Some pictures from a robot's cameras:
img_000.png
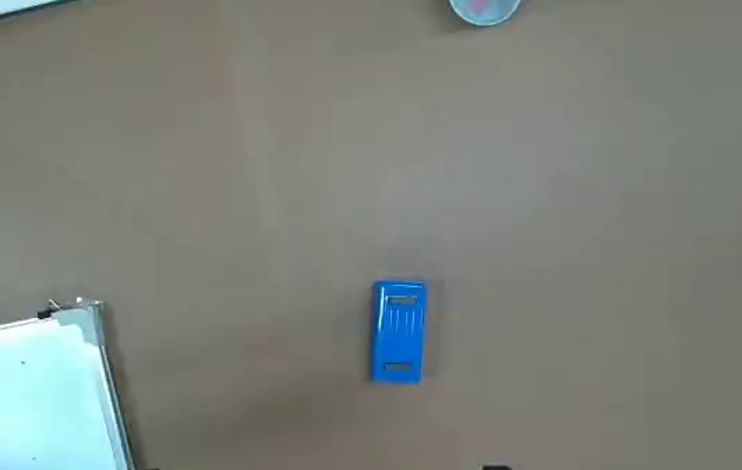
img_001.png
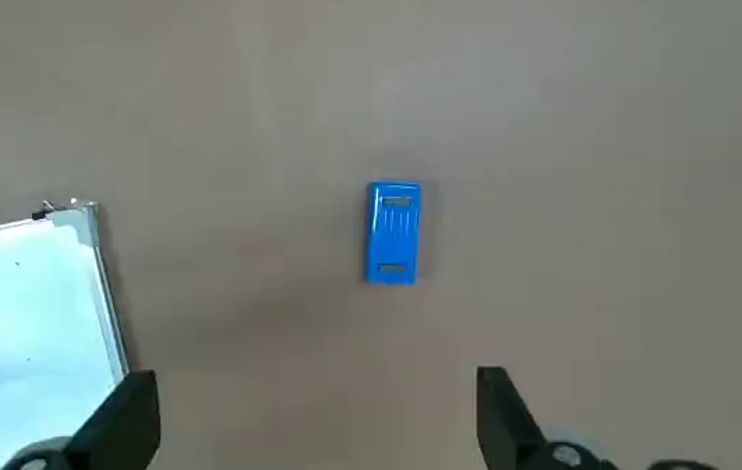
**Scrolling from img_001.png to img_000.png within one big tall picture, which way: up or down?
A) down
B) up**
B

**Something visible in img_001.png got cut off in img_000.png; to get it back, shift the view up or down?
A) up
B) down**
B

